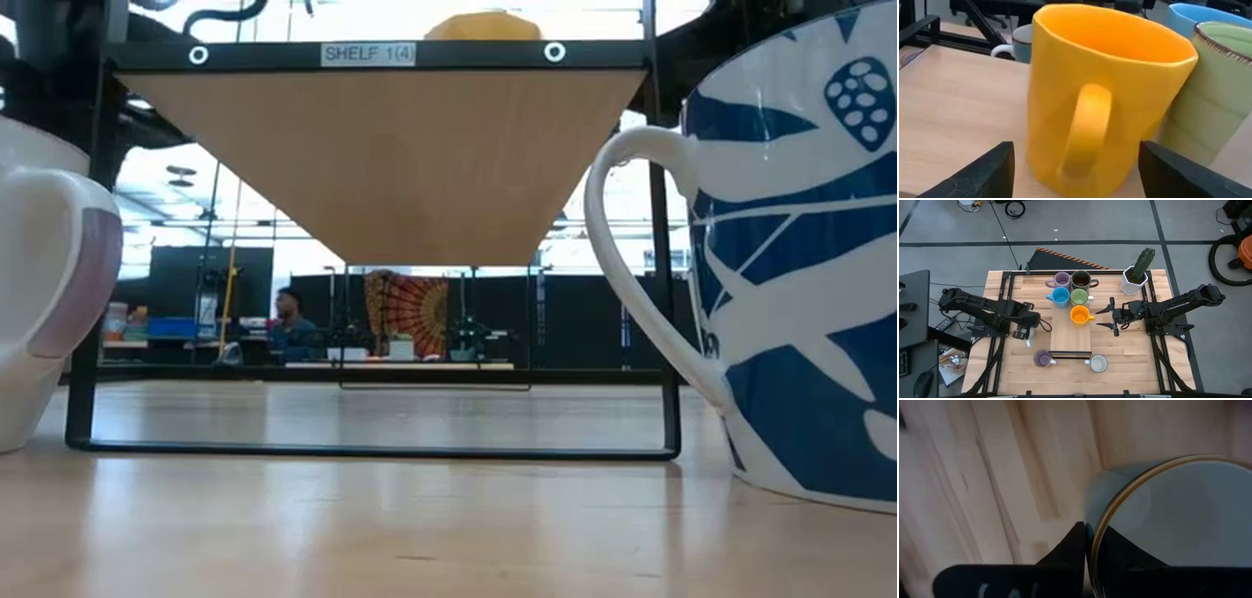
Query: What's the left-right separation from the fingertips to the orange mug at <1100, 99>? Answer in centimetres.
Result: Right 1.0 cm
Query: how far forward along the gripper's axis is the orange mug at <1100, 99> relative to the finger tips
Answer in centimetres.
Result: 1.9 cm
